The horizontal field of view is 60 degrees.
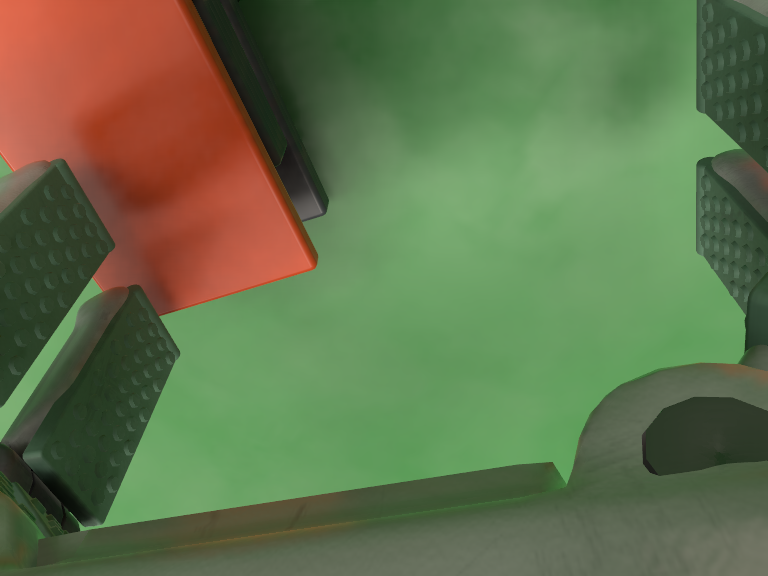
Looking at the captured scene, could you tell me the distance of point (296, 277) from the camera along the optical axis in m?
0.190

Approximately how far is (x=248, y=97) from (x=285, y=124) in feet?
0.056

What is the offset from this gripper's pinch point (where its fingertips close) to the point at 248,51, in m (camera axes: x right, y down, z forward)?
(-0.031, -0.036, 0.017)

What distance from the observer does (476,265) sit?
0.186m

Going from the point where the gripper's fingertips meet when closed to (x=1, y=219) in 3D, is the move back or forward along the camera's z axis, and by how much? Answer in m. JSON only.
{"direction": "back", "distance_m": 0.022}

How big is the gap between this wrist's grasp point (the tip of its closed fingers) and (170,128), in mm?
45

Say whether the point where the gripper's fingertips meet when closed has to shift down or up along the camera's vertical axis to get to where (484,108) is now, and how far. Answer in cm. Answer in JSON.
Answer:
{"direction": "up", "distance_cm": 2.7}

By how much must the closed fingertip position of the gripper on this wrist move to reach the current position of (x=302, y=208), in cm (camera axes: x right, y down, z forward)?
(-2.2, -0.4, 3.9)

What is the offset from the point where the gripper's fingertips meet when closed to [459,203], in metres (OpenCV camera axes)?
(0.019, -0.006, 0.046)

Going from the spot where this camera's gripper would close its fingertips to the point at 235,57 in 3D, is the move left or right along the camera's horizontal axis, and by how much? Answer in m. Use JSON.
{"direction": "left", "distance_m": 0.032}

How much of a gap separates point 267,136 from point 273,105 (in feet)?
0.039

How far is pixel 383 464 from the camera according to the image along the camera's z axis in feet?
0.779

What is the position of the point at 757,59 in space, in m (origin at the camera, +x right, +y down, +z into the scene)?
(0.050, -0.031, 0.089)

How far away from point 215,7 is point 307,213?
53mm

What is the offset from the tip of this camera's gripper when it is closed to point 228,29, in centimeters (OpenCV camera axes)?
(-3.4, -3.7, 1.0)

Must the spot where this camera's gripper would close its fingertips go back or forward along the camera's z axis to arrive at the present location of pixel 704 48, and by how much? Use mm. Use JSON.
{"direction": "back", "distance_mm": 23}

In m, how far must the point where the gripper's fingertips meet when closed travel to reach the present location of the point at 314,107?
0.046

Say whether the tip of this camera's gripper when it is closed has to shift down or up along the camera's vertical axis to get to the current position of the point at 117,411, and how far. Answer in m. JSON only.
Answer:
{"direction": "down", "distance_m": 0.040}

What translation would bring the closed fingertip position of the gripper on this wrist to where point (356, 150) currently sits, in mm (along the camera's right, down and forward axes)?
(-8, -18, 38)

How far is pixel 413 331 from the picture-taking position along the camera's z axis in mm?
201
